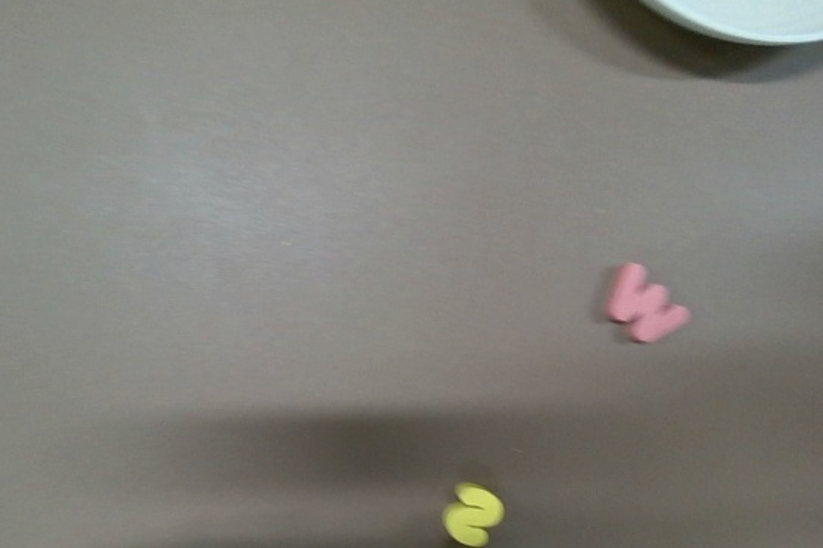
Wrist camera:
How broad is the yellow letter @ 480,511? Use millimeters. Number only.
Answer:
20
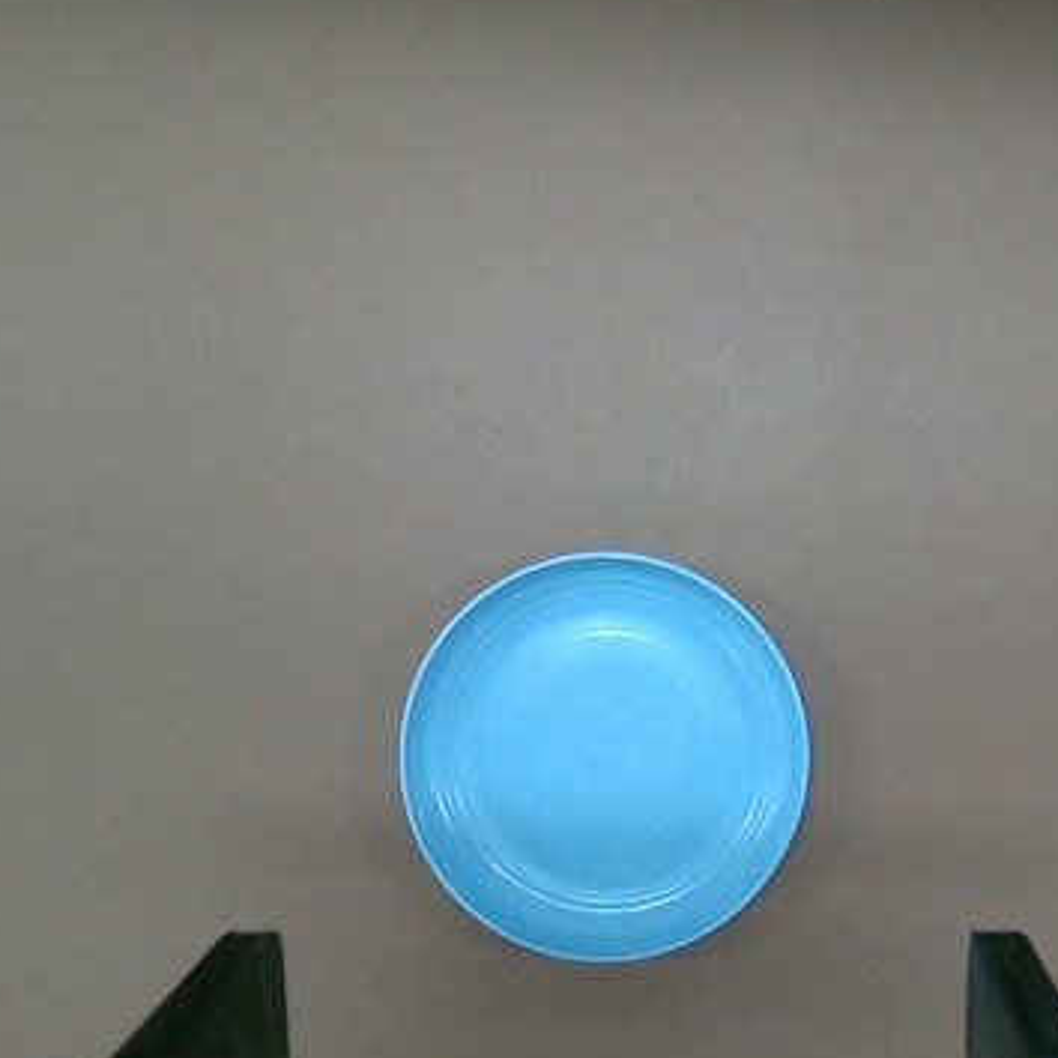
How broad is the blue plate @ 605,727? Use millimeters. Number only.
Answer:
198
